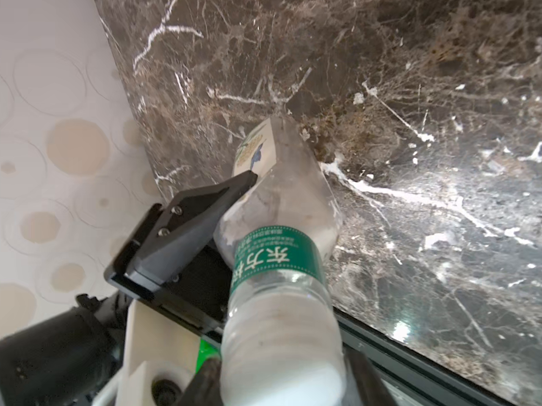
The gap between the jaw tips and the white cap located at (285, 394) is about 1.0 cm.
